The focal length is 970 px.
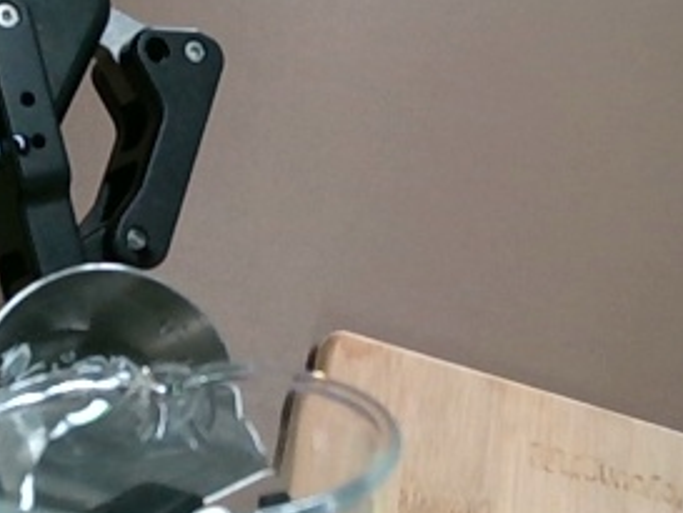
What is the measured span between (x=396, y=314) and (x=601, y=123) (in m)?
0.155

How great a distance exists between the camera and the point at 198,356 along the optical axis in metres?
0.172

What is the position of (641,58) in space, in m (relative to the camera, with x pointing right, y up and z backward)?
(0.151, 0.100, -0.494)

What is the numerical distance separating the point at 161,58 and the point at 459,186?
23.6cm

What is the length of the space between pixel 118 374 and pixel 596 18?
0.415m

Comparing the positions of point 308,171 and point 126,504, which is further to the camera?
point 308,171

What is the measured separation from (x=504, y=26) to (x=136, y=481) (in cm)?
38.1

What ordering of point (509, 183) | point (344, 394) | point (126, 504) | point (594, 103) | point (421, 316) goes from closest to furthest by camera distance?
point (126, 504)
point (344, 394)
point (421, 316)
point (509, 183)
point (594, 103)

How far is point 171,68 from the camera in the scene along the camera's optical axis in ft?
0.673

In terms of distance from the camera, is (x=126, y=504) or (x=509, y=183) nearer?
(x=126, y=504)

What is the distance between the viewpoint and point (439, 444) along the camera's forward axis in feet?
1.165

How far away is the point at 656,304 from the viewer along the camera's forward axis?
440mm

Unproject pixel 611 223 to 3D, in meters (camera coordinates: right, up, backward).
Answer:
(0.122, 0.015, -0.447)

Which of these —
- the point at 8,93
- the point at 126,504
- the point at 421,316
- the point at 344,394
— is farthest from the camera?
the point at 421,316

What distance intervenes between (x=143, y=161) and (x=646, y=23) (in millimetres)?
378

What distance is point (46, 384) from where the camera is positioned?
134mm

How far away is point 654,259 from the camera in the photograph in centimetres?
44.9

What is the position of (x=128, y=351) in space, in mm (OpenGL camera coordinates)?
(-36, -16, -163)

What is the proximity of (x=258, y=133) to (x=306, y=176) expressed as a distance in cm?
2.6

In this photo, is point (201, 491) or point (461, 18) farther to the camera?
point (461, 18)

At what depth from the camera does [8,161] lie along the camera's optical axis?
0.179 metres

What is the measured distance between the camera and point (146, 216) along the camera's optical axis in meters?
0.194

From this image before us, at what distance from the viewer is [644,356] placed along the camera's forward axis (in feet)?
1.397
